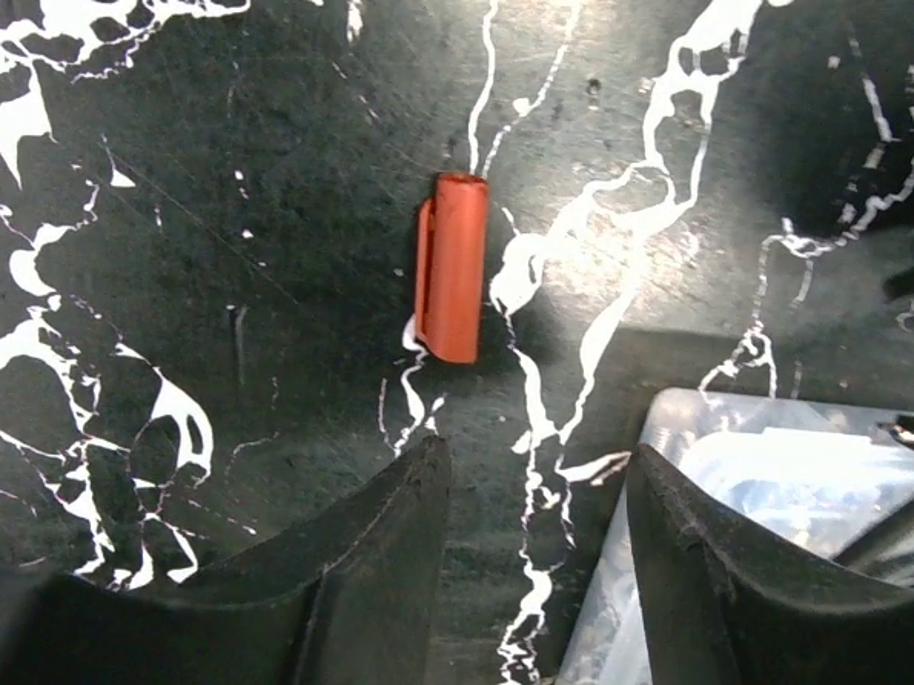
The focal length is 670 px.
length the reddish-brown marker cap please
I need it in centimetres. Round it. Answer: My estimate is 4 cm.
